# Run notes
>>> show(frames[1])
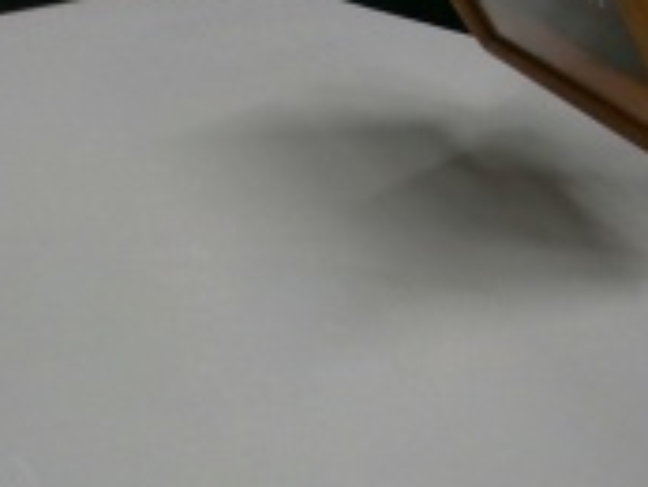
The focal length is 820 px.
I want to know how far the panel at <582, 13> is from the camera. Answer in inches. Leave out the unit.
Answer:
11.3
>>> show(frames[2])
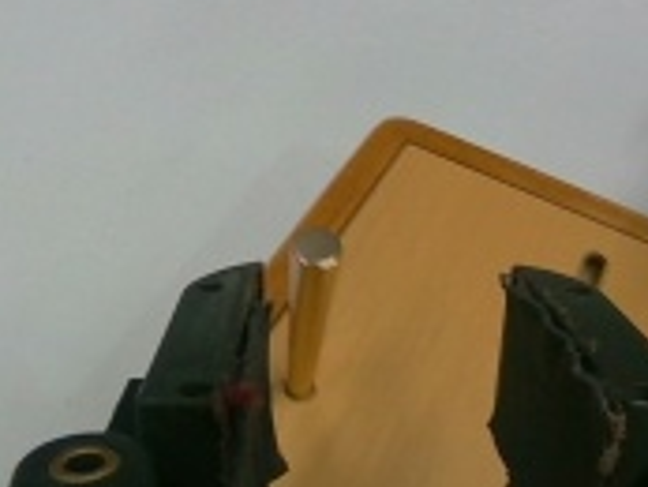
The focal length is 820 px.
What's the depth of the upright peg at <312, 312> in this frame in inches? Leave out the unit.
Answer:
6.3
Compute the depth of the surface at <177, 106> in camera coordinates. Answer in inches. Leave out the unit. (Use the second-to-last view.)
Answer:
17.0
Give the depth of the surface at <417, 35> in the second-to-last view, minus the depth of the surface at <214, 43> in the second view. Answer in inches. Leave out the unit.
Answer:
13.6
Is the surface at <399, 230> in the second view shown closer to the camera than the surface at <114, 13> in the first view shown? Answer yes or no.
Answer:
yes
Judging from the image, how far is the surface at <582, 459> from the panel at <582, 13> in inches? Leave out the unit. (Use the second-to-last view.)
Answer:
6.0
